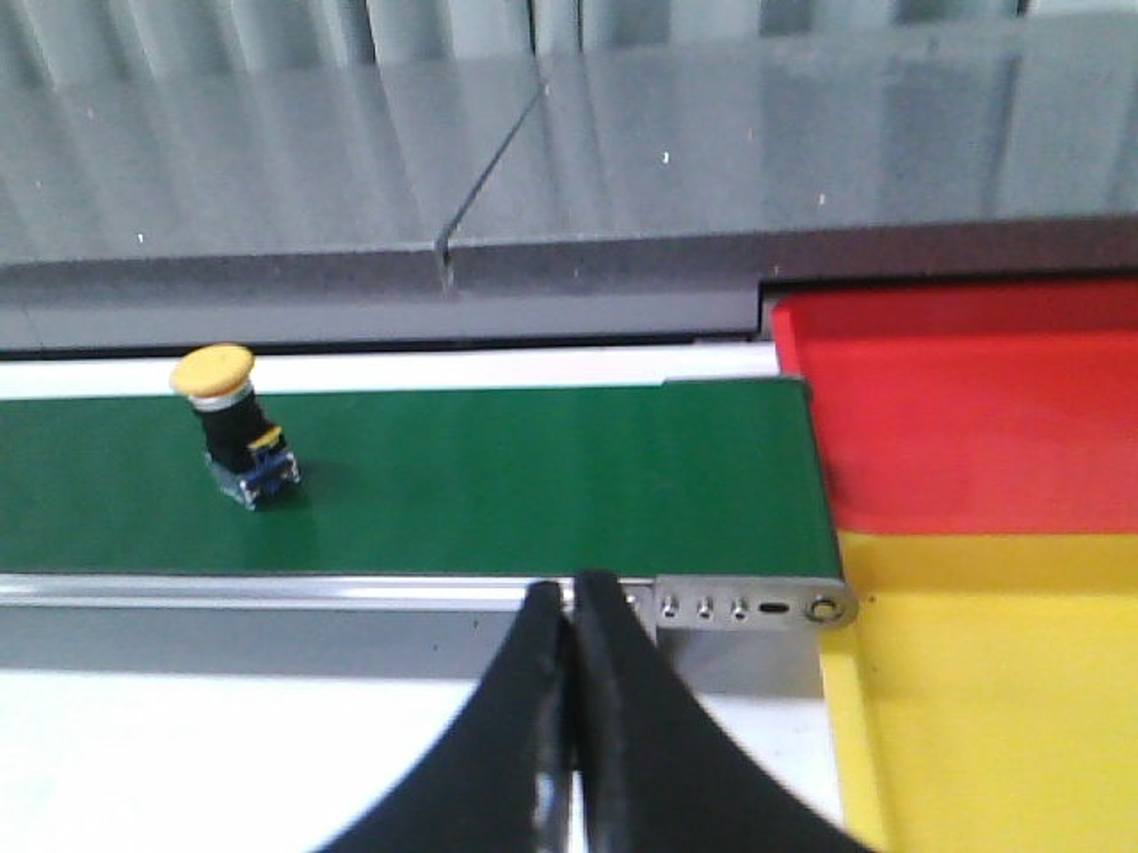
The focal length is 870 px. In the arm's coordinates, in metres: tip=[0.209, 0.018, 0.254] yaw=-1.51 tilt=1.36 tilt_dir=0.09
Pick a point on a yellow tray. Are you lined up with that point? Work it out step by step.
Yellow tray: pixel (982, 679)
Where the gripper would land, going straight down: below the image
Error right in the image ~ 0.144 m
Error up in the image ~ 0.181 m
Image right, in the arm's axes = (cos(yaw), sin(yaw)) = (cos(-1.51), sin(-1.51)) = (0.061, -0.998)
Image up, in the arm's axes = (-sin(yaw), cos(yaw)) = (0.998, 0.061)
Move = error right * image right + error up * image up = 0.144 * (0.061, -0.998) + 0.181 * (0.998, 0.061) = (0.189, -0.133) m
Goal = tip + move = (0.209, 0.018) + (0.189, -0.133) = (0.398, -0.115) m
Length of the move = sqrt(0.189**2 + (-0.133)**2) = 0.231 m
Lined up (within 0.02 m)? 0.231 >= 0.02, so no
